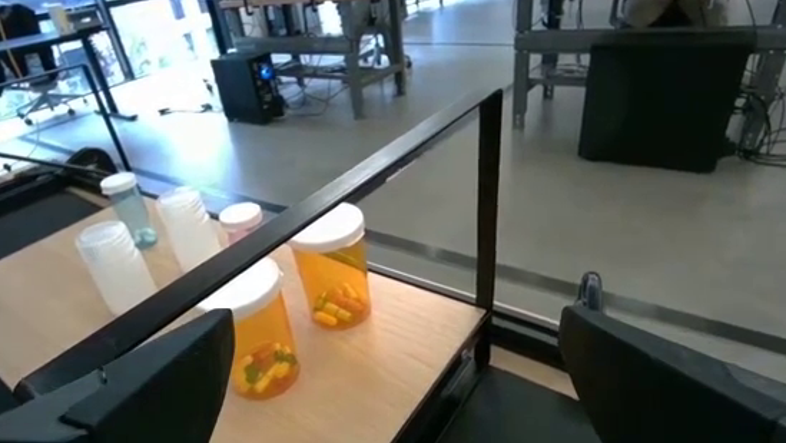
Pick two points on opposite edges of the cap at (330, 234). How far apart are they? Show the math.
Real size ~ 3.7 cm
Edges: (307, 250), (361, 214)
Size in the image = sqrt((361 - 307)**2 + (250 - 214)**2) = 65 px
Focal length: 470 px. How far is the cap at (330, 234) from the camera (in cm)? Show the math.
Distance = focal length * real size / size in the image = 470 * 3.7 / 65 = 26.8 cm
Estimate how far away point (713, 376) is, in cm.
6.9
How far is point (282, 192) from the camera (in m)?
2.55
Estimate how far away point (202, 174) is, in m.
2.89
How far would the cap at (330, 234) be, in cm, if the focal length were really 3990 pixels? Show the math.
Distance = focal length * real size / size in the image = 3990 * 3.7 / 65 = 227.1 cm
